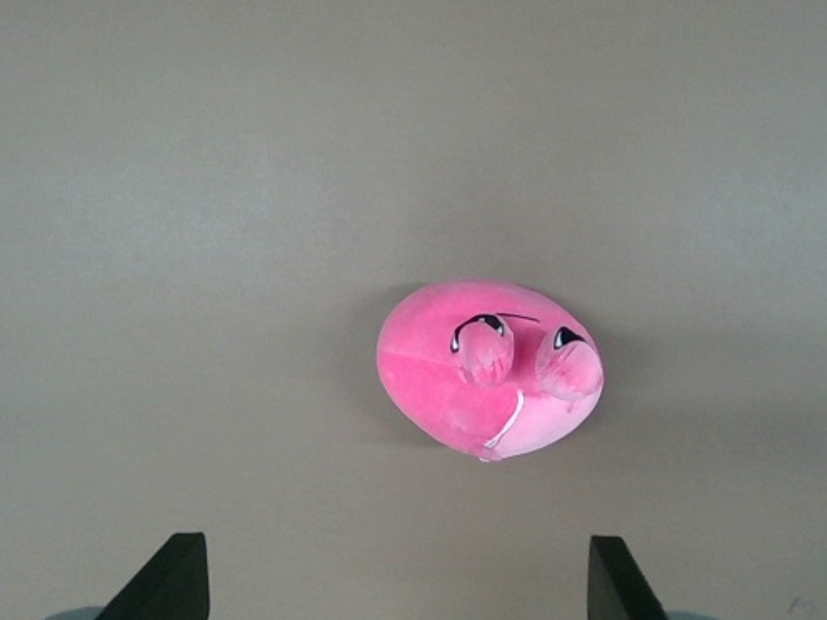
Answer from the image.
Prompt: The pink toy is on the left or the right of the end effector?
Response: Hmm, right.

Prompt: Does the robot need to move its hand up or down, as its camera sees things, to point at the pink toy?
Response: Up.

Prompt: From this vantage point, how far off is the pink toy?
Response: 43.4 centimetres.

